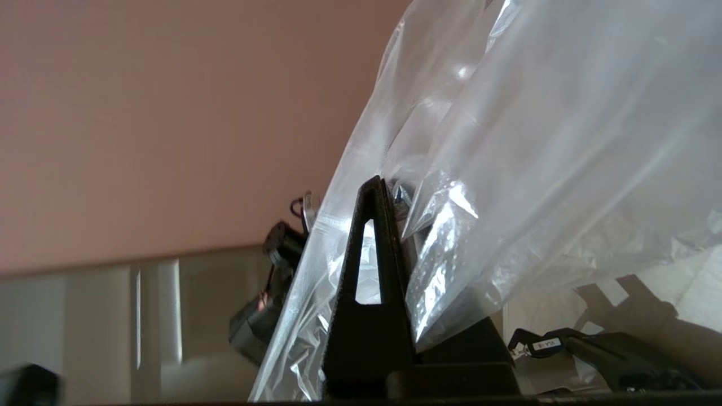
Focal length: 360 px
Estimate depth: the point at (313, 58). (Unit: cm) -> Maybe 64.7 centimeters.
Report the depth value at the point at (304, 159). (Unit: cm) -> The camera is 74.5 centimeters from the point at (304, 159).
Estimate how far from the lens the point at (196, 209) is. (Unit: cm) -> Estimated at 77.8 centimeters.
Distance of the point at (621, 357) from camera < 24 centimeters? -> no
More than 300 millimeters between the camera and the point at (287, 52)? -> yes
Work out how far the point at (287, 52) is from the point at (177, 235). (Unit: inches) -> About 18.7 inches.
